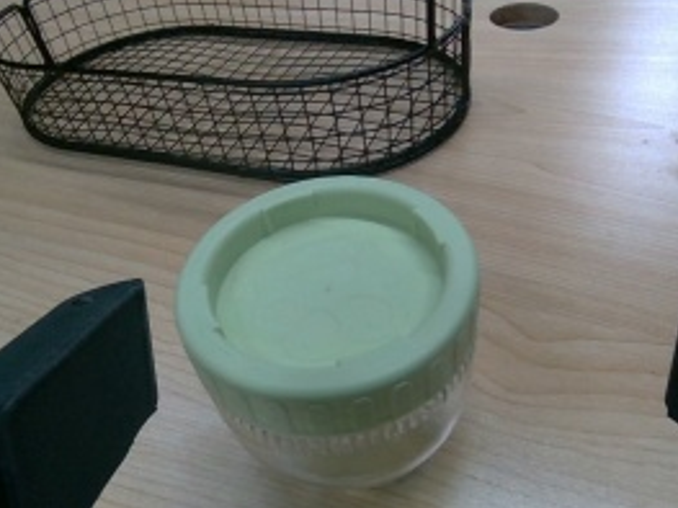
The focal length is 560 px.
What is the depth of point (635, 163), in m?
0.280
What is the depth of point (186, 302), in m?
0.146
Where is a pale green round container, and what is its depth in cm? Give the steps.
Location: (328, 292)
Edge pixels: (327, 179), (327, 483)
Size in pixels = 483 - 179 = 304 px
True size ≈ 8.7 cm
Distance from the camera = focal length * true size / size in pixels = 560 * 8.7 / 304 = 16.0 cm
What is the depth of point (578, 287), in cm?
22.8
